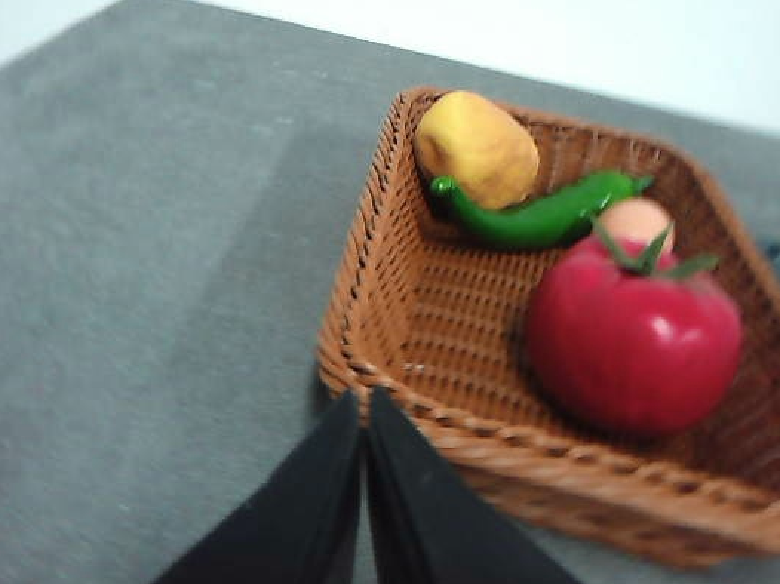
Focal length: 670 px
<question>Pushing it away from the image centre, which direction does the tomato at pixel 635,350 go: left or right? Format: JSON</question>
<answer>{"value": "right"}</answer>
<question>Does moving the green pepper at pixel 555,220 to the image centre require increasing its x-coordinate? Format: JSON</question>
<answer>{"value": "no"}</answer>
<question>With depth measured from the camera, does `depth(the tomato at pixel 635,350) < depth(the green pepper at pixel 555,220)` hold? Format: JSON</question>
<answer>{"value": "yes"}</answer>
